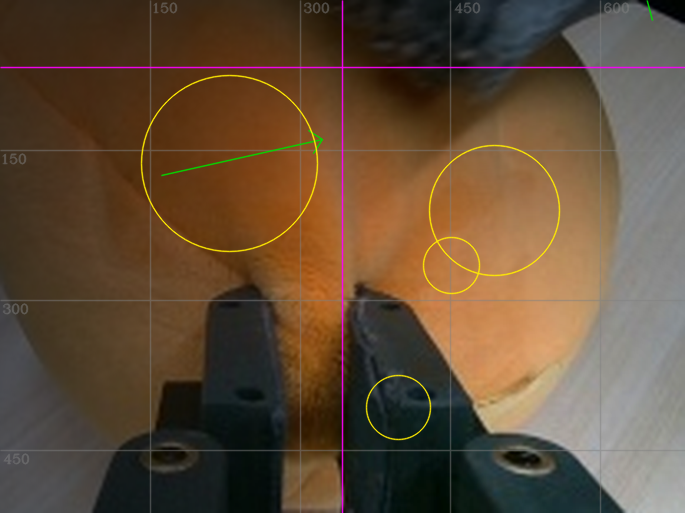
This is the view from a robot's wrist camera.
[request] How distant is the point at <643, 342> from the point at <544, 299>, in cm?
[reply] 11.9
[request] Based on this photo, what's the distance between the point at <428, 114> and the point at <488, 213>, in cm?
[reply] 1.9
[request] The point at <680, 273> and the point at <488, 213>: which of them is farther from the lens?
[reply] point at <680, 273>
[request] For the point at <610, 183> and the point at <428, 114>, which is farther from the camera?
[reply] point at <610, 183>
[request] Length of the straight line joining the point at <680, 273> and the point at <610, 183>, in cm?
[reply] 13.3
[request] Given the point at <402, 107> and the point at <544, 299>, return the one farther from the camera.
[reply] point at <544, 299>
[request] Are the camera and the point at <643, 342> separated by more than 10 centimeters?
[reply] yes
